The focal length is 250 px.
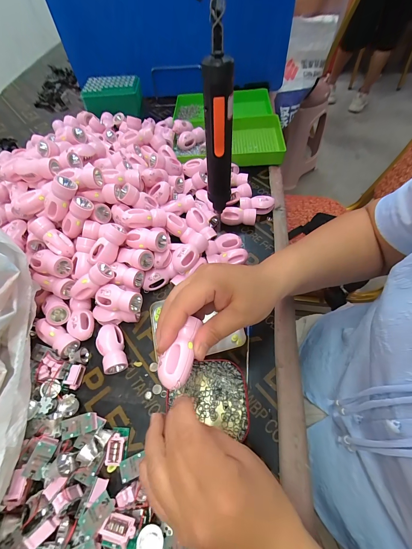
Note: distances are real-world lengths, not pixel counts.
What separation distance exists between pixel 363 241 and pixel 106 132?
1.766ft

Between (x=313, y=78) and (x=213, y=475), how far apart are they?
132.1 cm

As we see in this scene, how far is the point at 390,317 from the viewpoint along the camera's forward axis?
0.735 feet

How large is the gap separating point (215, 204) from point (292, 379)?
26.4cm

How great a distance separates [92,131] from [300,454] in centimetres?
65.0

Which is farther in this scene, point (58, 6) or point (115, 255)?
point (58, 6)

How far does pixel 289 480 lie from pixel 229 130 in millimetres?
394

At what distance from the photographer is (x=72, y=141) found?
1.499 ft

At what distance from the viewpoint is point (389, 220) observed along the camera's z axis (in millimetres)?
293

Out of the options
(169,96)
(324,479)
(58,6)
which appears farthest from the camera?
(169,96)

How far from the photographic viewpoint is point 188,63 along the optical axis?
60.1 centimetres

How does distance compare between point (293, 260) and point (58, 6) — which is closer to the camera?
point (293, 260)

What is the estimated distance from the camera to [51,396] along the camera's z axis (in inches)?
12.36

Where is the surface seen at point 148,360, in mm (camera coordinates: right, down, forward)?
(-79, 118, 348)

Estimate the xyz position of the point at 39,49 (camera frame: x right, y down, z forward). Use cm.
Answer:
(-66.6, -90.2, 100.8)

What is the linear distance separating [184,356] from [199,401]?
0.123 m

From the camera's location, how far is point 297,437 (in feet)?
0.936

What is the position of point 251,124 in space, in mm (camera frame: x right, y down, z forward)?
(113, -370, 618)

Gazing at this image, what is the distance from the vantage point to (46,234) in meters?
0.365

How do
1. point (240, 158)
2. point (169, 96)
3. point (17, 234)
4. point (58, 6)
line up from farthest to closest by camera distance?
point (169, 96) → point (58, 6) → point (240, 158) → point (17, 234)

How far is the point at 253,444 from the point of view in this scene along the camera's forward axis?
11.43 inches

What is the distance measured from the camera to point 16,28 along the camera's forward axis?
93.8 cm

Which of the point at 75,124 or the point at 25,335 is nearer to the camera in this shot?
the point at 25,335
